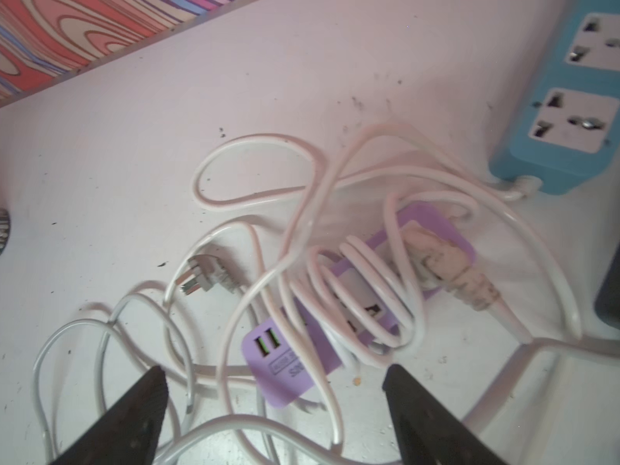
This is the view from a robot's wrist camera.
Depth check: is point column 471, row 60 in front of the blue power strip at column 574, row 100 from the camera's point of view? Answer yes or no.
No
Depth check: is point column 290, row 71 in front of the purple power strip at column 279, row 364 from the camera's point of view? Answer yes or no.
No
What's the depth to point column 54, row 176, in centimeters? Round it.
35 cm
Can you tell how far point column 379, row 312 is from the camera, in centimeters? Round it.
17 cm
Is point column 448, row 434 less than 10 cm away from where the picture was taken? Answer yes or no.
Yes
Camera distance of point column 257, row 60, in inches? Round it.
12 in
